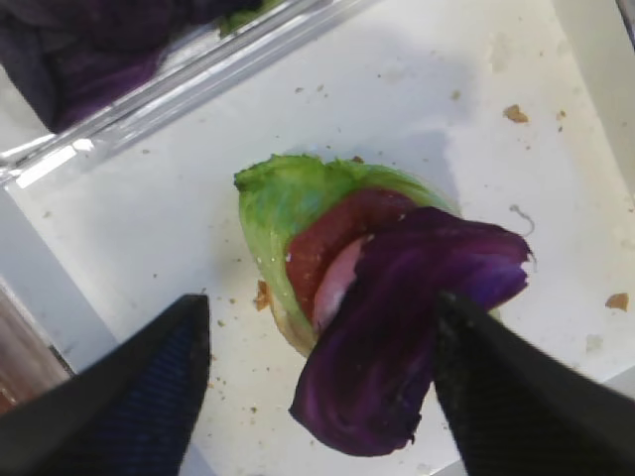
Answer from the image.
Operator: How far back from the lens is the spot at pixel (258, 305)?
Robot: 21.8 cm.
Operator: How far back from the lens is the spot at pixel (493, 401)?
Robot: 8.6 cm.
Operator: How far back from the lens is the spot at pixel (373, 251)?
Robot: 17.1 cm.
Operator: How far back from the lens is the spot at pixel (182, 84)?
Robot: 19.4 cm.
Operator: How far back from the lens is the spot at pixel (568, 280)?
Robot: 22.6 cm.
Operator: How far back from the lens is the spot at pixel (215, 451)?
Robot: 23.4 cm.
